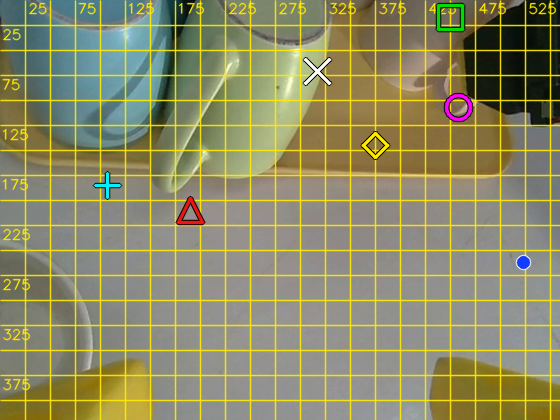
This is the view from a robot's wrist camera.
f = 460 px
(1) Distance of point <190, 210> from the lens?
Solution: Point <190, 210> sits about 11.3 inches away.
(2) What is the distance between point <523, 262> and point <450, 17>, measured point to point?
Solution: Looks like 8.0 inches.
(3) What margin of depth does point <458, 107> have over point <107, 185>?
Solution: Looks like 3.3 inches.
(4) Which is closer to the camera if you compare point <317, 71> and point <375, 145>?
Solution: Point <317, 71> is nearer.
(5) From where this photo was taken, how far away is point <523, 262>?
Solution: Looks like 14.5 inches.
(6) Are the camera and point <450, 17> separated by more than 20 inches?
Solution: No
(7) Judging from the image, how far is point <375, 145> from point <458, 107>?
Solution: About 3.1 inches, straight-line.
